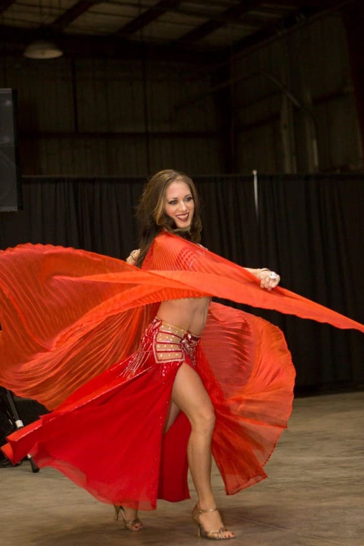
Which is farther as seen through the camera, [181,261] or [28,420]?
[28,420]

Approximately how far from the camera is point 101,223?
756 centimetres

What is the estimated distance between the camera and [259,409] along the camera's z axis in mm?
3332

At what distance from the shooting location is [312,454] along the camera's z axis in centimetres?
504

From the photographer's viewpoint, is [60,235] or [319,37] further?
[319,37]

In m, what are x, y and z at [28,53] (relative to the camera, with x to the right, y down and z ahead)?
(-1.79, -2.56, 10.73)

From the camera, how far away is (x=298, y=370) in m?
8.06

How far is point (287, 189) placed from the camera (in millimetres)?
8237

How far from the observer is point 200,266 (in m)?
3.02

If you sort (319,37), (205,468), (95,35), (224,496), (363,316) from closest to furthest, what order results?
(205,468)
(224,496)
(363,316)
(319,37)
(95,35)

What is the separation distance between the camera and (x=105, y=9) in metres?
12.4

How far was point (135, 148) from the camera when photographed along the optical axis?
1399 cm

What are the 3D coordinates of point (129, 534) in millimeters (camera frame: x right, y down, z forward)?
(-188, 937, 3260)

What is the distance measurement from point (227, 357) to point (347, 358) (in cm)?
496

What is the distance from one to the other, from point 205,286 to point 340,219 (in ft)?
18.6

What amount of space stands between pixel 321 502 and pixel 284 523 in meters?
0.41

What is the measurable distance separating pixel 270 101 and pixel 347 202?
453 centimetres

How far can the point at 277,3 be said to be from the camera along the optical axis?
9.79m

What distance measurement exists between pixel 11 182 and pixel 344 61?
693 centimetres

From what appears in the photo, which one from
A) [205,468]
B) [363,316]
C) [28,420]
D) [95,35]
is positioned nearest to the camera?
[205,468]

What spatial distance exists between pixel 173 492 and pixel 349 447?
2.15 m

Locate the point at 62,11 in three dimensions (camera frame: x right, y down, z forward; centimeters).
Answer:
(-162, -353, 1243)

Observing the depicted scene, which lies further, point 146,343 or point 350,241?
point 350,241
